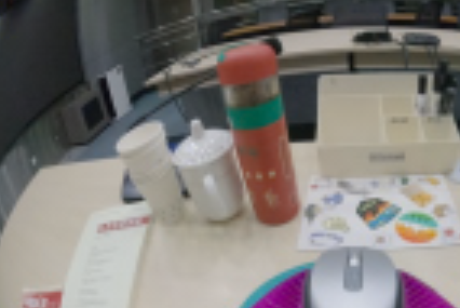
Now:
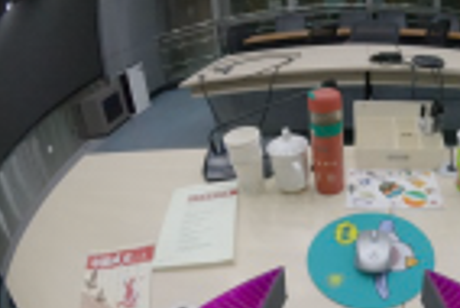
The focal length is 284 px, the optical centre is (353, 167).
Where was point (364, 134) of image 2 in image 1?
[332, 123]
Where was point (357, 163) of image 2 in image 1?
[323, 170]
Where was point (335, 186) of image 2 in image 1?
[281, 210]
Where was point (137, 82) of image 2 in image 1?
[117, 86]
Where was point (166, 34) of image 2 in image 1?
[147, 33]
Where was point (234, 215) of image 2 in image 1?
[138, 258]
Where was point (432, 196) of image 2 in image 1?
[446, 221]
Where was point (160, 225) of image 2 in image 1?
[72, 262]
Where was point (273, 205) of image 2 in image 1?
[191, 243]
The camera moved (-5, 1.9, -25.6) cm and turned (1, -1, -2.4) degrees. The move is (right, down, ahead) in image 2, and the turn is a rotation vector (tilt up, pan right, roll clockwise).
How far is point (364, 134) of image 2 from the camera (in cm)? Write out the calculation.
In image 1: (332, 123)
Lens distortion: small
Without the rotation = (332, 123) rotated by (-1, 1, 2.4) degrees = (339, 127)
Shift in x = 339 - 364 = -25 px
Pixels from centre = 339 - 353 = -14 px
Depth = (focal length * move right - pixels from centre * move ahead) / shift = (284 * (-5) - (-14) * (-25.6)) / (-25) = (-1420 - 358.4) / (-25) = -1778.4 / (-25) = 71.1 cm
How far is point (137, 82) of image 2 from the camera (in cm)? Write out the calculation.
In image 1: (117, 86)
Lens distortion: too large to triangulate
Estimated depth ~ 321.6 cm
